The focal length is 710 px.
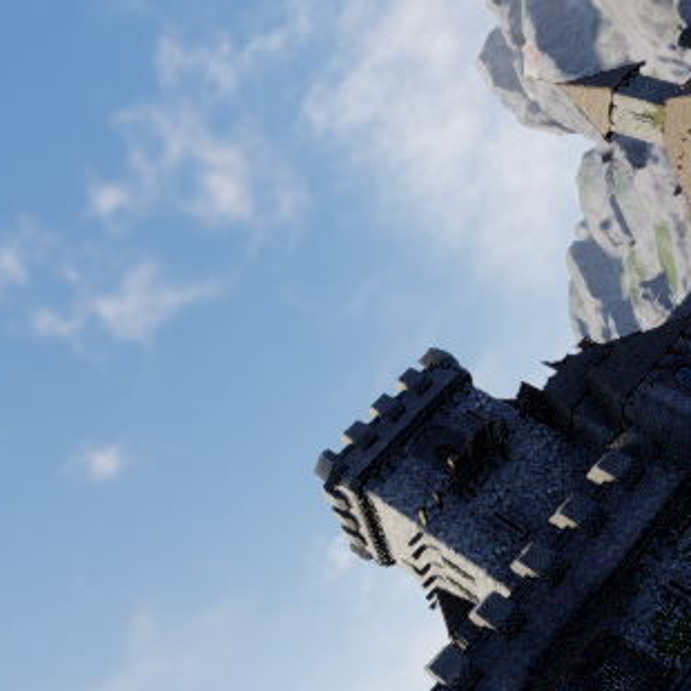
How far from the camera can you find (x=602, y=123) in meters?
56.0

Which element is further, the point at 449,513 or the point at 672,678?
the point at 449,513

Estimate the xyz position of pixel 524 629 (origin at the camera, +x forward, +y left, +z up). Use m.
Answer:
(27.47, -7.57, -11.88)

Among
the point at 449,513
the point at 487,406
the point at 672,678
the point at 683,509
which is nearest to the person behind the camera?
the point at 672,678

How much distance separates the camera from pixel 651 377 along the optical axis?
35.2m

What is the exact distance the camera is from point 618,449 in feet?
107

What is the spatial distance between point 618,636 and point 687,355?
51.7 ft

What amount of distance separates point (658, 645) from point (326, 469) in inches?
848

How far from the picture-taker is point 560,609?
27695mm

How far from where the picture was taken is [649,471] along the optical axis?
3120 cm

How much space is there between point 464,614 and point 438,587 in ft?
12.5

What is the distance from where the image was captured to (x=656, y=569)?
28.3 meters

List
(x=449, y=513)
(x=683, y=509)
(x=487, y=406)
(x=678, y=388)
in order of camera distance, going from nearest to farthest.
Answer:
(x=683, y=509) → (x=678, y=388) → (x=449, y=513) → (x=487, y=406)

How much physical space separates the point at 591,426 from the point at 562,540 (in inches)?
394

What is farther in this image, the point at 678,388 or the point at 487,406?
the point at 487,406

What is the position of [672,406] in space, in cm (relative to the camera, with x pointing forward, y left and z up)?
(3347, -1613, -317)

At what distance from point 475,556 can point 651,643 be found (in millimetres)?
11661

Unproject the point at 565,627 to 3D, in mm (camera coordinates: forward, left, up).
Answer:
(27105, -9151, -11678)

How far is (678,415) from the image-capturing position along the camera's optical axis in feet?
109

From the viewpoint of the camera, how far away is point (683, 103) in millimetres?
47691

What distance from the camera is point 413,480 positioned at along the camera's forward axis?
40.9 meters

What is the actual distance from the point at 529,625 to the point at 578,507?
19.2 feet
